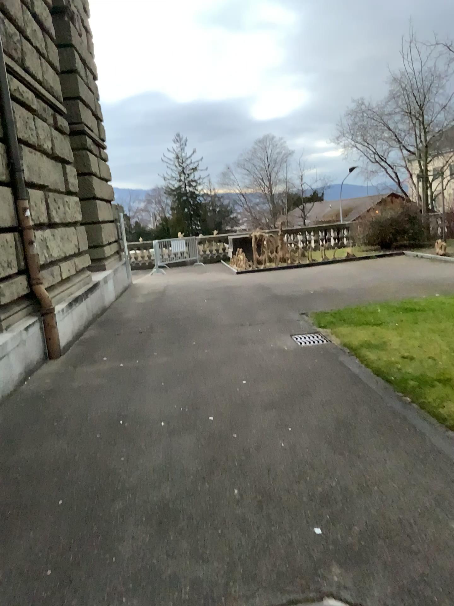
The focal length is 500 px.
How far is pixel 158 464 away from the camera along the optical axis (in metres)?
3.28

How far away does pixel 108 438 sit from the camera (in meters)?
3.71

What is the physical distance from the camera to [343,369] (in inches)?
196

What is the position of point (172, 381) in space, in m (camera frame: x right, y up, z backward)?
(-0.53, -0.83, -4.96)

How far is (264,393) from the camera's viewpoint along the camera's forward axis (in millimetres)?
4480

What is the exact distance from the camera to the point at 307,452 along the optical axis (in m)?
3.31

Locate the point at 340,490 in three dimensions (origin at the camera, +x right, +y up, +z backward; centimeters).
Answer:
(64, -108, -282)

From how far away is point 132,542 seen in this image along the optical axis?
2.48 metres

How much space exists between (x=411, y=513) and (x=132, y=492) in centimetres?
154

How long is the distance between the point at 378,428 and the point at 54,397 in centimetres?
289

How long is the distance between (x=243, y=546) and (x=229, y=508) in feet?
1.10

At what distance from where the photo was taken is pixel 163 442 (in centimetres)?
359

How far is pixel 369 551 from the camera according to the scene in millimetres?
2293

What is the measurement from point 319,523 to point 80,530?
1.22 m

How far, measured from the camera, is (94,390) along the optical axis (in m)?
4.80

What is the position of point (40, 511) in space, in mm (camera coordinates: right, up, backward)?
(-1028, -1188, -2785)
